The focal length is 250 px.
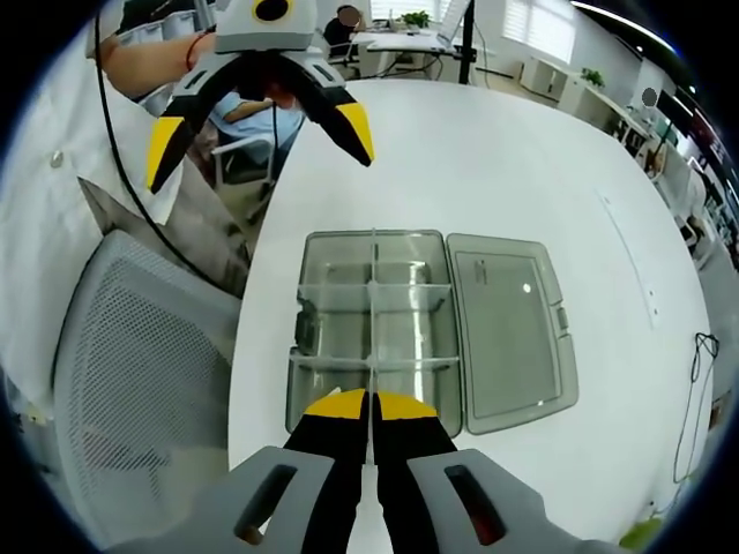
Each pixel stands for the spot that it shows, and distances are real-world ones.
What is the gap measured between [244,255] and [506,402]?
1.387 ft

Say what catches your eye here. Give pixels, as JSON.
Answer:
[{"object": "grey mesh chair", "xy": [128, 382]}]

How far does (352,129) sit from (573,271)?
28.9 cm

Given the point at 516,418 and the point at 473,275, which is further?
the point at 473,275

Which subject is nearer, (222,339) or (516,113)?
(222,339)

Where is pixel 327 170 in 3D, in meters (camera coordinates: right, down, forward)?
(-0.060, -0.158, 0.315)

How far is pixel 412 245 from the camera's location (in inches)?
8.29

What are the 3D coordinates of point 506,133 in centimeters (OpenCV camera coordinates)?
(27.2, -29.8, 36.5)

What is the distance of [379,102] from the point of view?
429 mm

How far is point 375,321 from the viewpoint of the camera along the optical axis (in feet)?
0.70

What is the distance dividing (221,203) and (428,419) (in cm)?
38.2

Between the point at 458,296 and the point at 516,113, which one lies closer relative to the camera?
the point at 458,296

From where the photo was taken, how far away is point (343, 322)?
215mm

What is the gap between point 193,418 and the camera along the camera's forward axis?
161 millimetres

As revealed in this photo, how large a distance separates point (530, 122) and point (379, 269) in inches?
22.26

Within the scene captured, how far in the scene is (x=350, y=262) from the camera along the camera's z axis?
23.9 centimetres

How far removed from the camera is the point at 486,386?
0.519ft

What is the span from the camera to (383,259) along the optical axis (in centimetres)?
23.1
